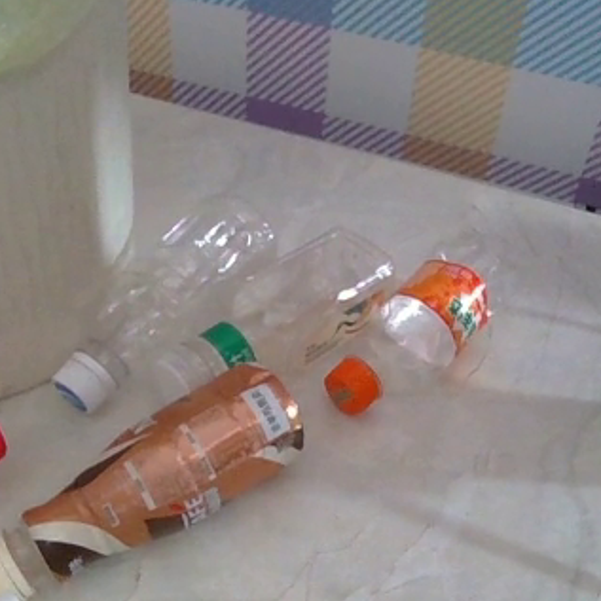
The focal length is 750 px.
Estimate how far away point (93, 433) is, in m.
0.423
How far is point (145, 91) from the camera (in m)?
0.827
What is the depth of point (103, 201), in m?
0.406
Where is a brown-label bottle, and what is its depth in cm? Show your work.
Pixel: (228, 437)
Edges: (41, 550), (290, 398)
Size in pixels = √((290 − 41)² + (550 − 398)²) = 292 px
Actual size ≈ 13.3 cm
Distance = focal length × actual size / size in pixels = 750 × 13.3 / 292 = 34.2 cm
